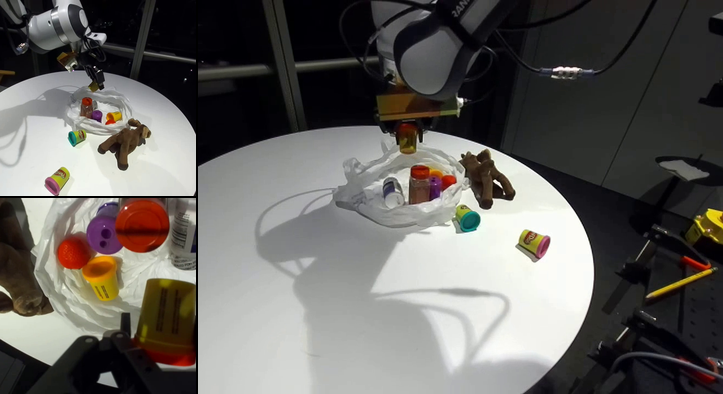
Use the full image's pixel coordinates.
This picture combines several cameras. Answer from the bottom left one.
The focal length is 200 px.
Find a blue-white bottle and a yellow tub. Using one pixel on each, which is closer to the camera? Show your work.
Blue-white bottle: pixel (195, 230), depth: about 21.6 cm
Yellow tub: pixel (167, 307), depth: about 13.9 cm
Depths: 13.9 < 21.6
Answer: yellow tub
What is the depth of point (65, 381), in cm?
8.6
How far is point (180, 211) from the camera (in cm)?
21.4
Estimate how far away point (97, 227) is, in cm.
21.2
